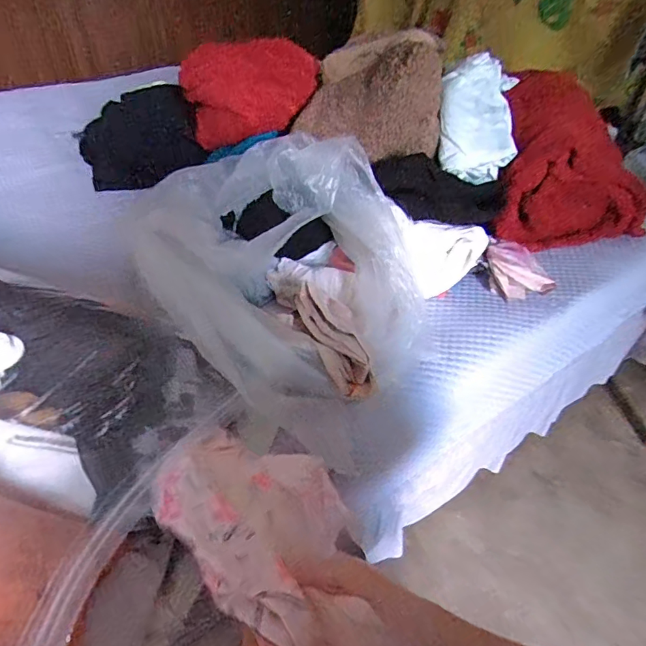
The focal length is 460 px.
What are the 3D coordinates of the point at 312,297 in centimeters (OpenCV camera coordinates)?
(-1.6, -3.9, 69.5)

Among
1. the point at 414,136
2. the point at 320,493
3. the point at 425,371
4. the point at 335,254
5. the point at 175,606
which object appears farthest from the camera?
the point at 335,254

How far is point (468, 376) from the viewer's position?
2.403 feet

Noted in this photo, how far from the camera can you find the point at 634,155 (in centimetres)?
156.8

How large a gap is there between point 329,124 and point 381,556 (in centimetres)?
80.2

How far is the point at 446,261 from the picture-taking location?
0.83 m

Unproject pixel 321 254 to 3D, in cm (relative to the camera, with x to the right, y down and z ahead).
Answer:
(-0.3, -13.4, 90.5)

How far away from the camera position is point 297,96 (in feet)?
3.13

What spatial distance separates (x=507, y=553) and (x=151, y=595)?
794 mm

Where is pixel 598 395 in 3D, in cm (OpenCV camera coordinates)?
(76.3, 20.1, 128.5)

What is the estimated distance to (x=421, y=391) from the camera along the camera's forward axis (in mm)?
689

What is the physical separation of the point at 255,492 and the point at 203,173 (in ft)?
1.64

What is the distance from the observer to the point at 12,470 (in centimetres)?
41.6

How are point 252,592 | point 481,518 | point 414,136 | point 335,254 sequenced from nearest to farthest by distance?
point 252,592, point 414,136, point 335,254, point 481,518

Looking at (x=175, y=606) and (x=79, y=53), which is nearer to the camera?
(x=175, y=606)

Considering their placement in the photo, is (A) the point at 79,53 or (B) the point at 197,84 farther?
(A) the point at 79,53

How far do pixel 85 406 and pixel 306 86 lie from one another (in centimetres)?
78.7

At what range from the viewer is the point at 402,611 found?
1.203ft

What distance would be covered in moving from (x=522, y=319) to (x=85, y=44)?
2311 millimetres

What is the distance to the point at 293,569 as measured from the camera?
354 millimetres

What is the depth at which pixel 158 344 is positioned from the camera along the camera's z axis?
514 mm

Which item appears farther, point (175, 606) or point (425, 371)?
point (425, 371)

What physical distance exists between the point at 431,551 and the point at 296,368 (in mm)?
614
